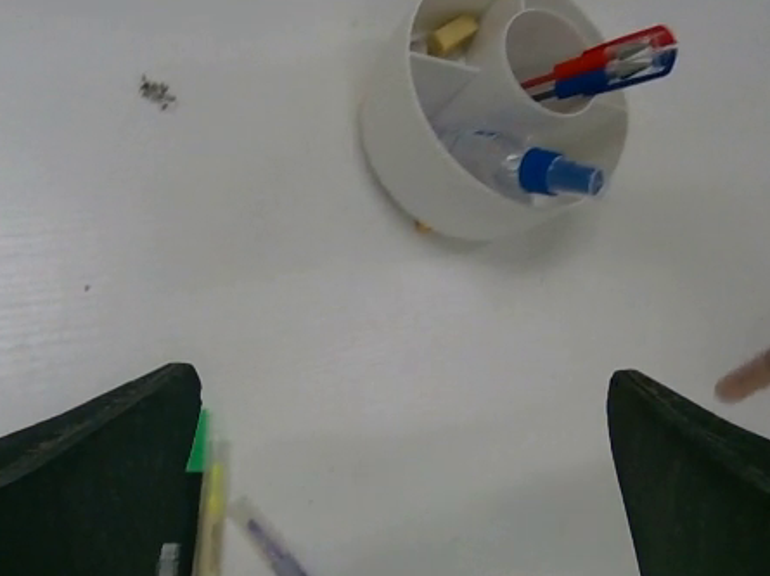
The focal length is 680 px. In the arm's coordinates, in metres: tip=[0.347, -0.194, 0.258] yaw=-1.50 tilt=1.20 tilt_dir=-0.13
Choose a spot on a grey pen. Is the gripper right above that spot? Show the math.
Grey pen: pixel (282, 564)
Going straight down, the gripper lands at: (208, 440)
Error right in the image ≈ 0.043 m
Error up in the image ≈ -0.064 m
Image right, in the arm's axes = (cos(yaw), sin(yaw)) = (cos(-1.50), sin(-1.50)) = (0.071, -0.997)
Image up, in the arm's axes = (-sin(yaw), cos(yaw)) = (0.997, 0.071)
Move = error right × image right + error up × image up = 0.043 × (0.071, -0.997) + (-0.064) × (0.997, 0.071) = (-0.061, -0.047) m
Goal = tip + move = (0.347, -0.194) + (-0.061, -0.047) = (0.286, -0.241) m
Length of the move = √((-0.061)² + (-0.047)²) = 0.077 m
Lined up (within 0.02 m)? 0.077 ≥ 0.02, so no
